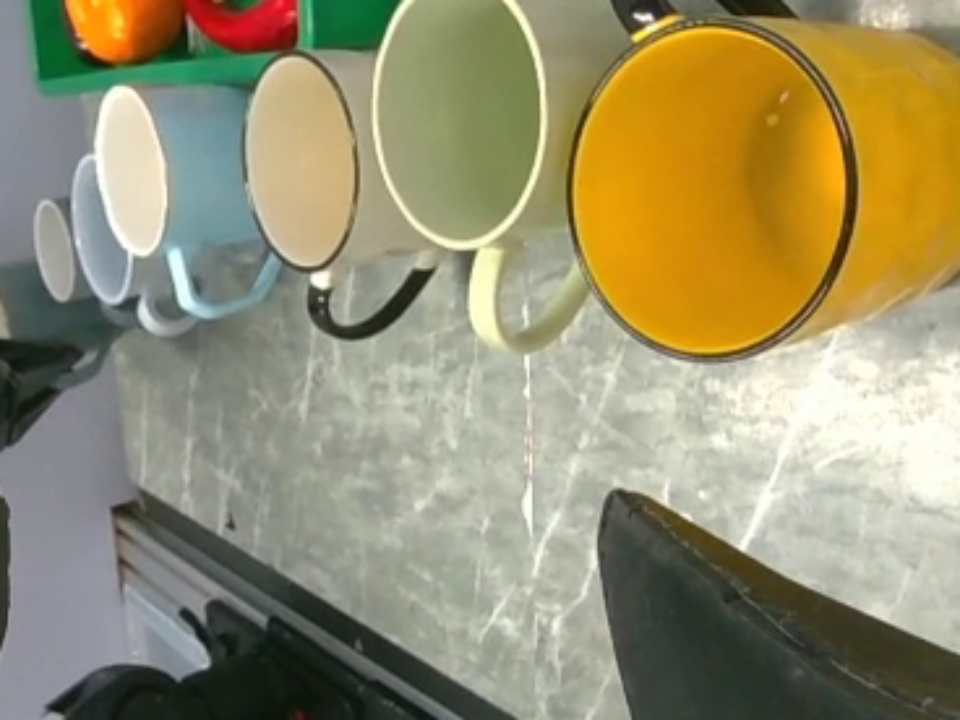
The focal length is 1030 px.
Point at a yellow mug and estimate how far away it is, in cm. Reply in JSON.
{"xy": [781, 176], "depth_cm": 33.1}
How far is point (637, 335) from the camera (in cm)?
28.7
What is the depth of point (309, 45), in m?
0.441
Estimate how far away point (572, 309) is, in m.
0.371
